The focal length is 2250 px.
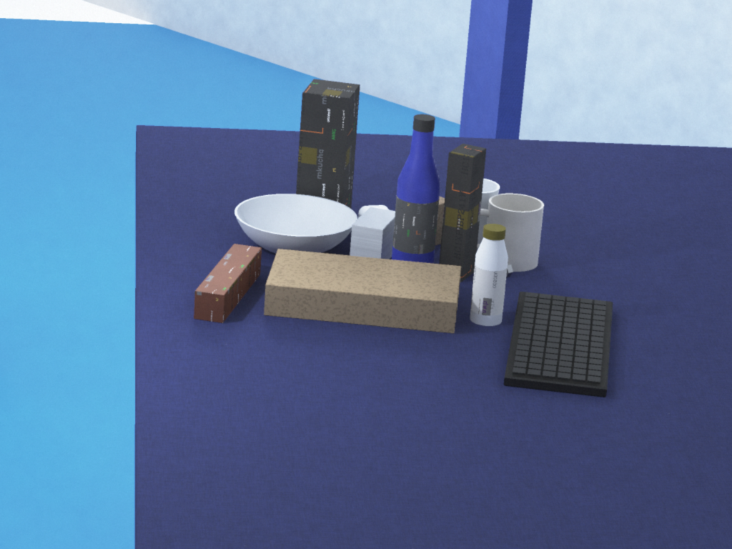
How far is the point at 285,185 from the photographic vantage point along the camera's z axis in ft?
11.508

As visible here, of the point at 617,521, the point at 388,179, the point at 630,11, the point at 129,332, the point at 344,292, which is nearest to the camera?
the point at 617,521

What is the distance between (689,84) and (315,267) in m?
3.347

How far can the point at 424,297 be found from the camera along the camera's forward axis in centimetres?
299.0

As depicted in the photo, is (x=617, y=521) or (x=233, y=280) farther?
(x=233, y=280)

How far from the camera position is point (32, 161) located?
6.219 m

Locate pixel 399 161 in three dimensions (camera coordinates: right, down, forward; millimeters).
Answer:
(54, -183, 3656)

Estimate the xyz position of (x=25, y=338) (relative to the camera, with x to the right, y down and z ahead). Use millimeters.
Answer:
(-770, 145, 5080)

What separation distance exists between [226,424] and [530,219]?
705 millimetres

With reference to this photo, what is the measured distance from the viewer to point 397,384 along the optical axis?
2830mm

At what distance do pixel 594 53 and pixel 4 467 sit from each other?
2.587m

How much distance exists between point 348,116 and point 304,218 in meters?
0.167

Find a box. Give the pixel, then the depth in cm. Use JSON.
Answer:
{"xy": [462, 208], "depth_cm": 313.6}

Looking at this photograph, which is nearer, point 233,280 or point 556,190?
point 233,280

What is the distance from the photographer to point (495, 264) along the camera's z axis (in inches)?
118.02

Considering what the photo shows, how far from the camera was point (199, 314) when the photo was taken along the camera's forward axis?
9.764 feet

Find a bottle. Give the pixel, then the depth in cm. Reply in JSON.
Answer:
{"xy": [417, 197], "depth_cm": 312.3}

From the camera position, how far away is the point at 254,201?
3.292 meters

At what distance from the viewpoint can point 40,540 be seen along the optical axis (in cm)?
420.7
